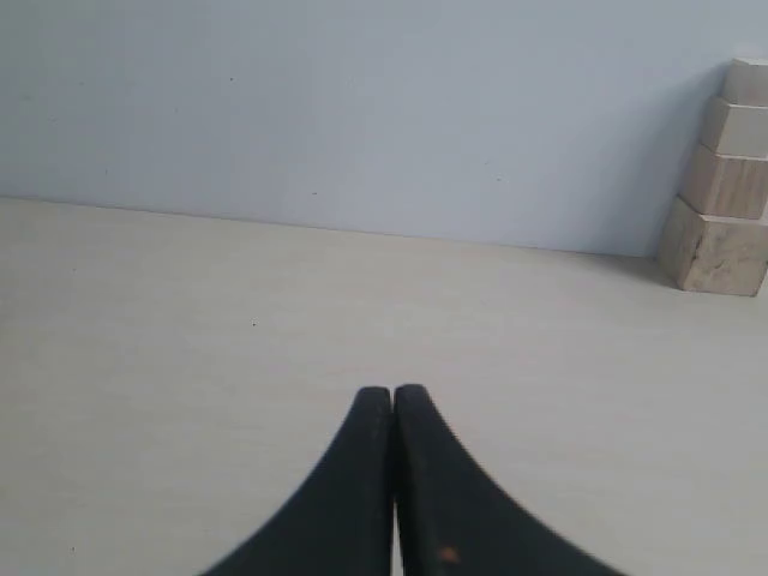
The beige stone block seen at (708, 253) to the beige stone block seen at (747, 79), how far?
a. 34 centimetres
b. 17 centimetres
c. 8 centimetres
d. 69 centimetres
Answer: b
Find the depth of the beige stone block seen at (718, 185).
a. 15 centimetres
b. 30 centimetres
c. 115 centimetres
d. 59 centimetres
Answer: d
